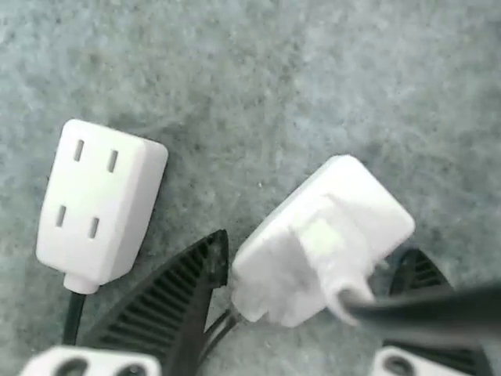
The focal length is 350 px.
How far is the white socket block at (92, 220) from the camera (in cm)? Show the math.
Physical span ≈ 5.7 cm
Opposite edges: (72, 291), (119, 131)
Span in pixels = √((119 - 72)² + (291 - 131)²) = 167 px
Depth = focal length · physical span / span in pixels = 350 · 5.7 / 167 = 11.9 cm
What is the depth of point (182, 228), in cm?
12.5
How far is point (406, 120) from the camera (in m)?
0.108
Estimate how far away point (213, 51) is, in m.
0.116
